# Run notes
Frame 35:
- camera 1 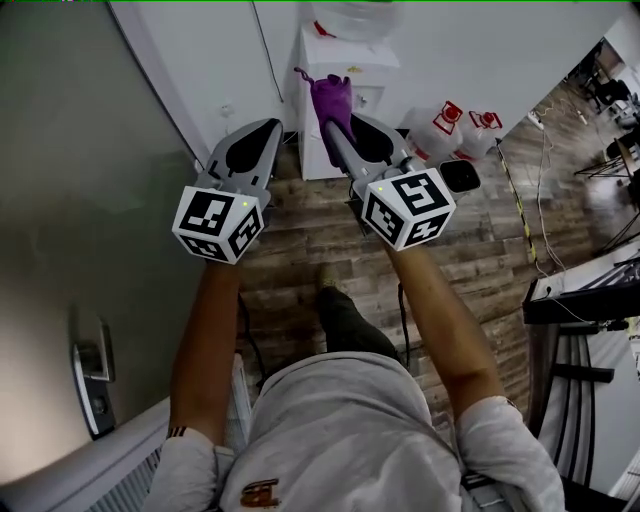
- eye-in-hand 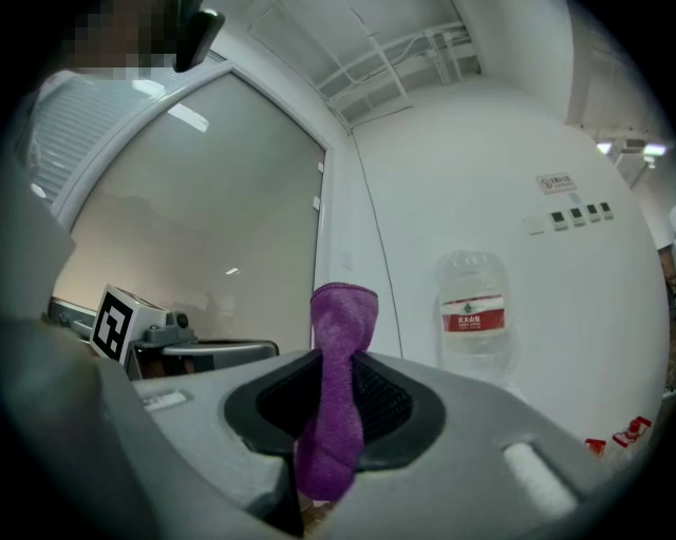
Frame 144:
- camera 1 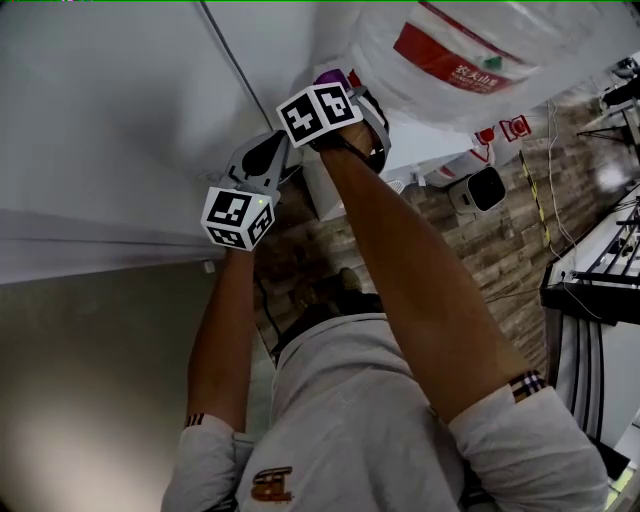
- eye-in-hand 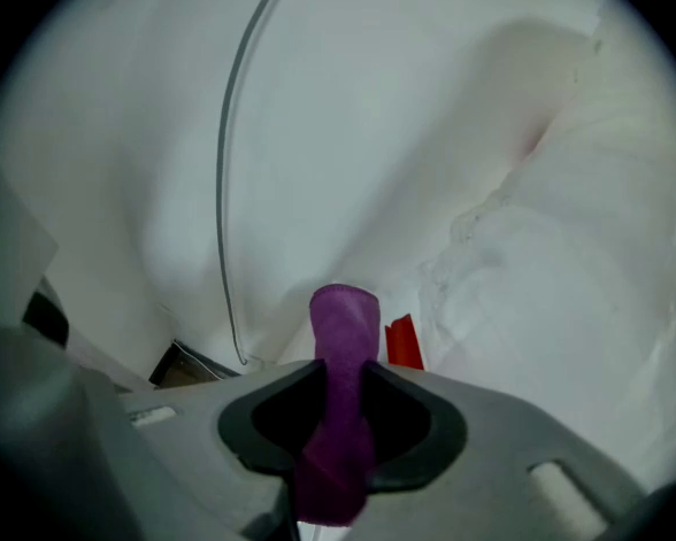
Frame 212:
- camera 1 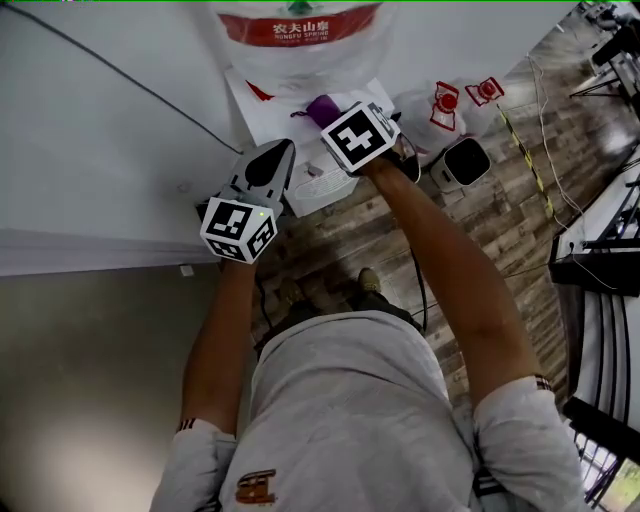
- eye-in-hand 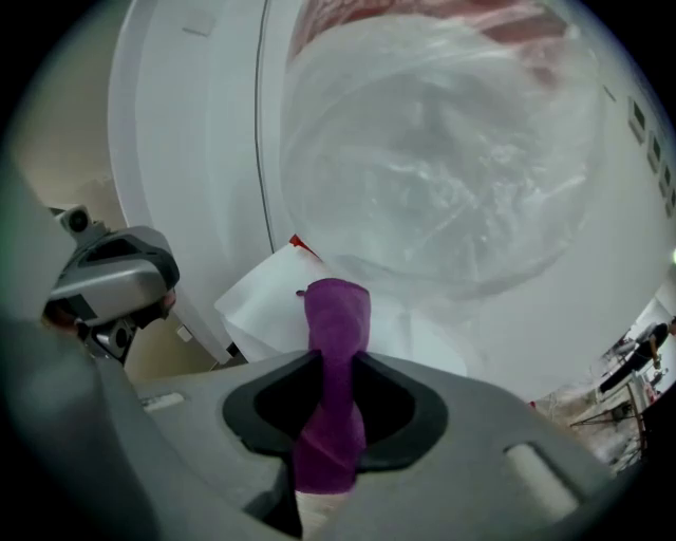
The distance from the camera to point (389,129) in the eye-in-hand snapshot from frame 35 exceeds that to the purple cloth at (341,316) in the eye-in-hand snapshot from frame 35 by one hundred four centimetres.
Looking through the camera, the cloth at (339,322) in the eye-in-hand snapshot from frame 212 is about eleven centimetres away.
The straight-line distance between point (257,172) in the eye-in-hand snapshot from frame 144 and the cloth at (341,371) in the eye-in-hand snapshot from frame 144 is nineteen centimetres.
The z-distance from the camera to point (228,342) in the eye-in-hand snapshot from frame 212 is seventy centimetres.
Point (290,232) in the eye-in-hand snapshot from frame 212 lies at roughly forty-one centimetres from the camera.
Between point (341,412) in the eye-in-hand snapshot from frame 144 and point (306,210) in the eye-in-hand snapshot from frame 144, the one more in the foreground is point (341,412) in the eye-in-hand snapshot from frame 144.
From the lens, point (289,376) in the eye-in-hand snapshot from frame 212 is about seven centimetres away.
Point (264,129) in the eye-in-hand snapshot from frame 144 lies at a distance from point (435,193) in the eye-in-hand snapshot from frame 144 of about seventeen centimetres.
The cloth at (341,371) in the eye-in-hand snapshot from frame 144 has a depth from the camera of ten centimetres.
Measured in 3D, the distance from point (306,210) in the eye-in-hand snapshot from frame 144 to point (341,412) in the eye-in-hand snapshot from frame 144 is seventeen centimetres.
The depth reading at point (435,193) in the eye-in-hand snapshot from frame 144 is fourteen centimetres.
